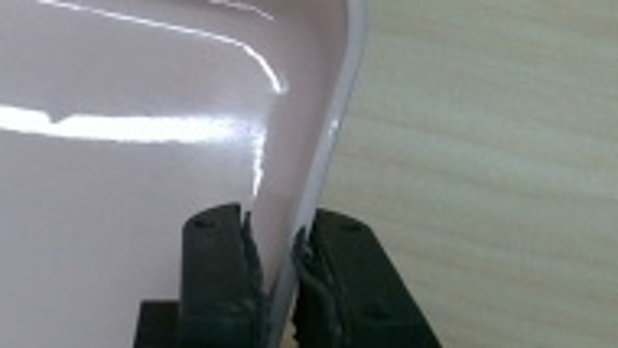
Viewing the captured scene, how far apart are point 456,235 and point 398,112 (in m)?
0.04

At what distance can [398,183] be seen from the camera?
0.722 ft

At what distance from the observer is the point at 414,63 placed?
0.756 ft

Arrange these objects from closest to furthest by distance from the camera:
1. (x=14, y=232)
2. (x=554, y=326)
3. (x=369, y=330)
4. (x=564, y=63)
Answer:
(x=369, y=330), (x=14, y=232), (x=554, y=326), (x=564, y=63)

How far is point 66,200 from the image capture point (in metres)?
0.18

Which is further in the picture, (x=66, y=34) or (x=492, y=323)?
(x=492, y=323)

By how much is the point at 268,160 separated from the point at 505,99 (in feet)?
0.29

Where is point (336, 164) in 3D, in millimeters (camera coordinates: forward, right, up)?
(222, 8, 3)

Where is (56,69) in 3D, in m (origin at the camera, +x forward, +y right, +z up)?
(0.185, -0.068, 0.028)

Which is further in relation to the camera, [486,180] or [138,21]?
[486,180]

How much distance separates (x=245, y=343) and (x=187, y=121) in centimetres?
11.0

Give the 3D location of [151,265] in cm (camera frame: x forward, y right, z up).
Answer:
(17.4, -4.0, -2.3)

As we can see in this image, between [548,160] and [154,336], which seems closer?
[154,336]

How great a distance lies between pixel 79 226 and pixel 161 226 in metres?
0.02

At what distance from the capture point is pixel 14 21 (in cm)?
18.8

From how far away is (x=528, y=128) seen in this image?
0.738ft

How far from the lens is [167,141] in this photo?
0.592ft

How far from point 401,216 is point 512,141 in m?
0.04

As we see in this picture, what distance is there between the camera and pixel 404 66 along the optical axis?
23.0cm

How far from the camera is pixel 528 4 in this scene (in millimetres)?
235

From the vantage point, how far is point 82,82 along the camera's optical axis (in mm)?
184

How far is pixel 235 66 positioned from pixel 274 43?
0.038ft

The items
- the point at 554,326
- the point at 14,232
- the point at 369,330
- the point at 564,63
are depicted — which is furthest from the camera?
the point at 564,63
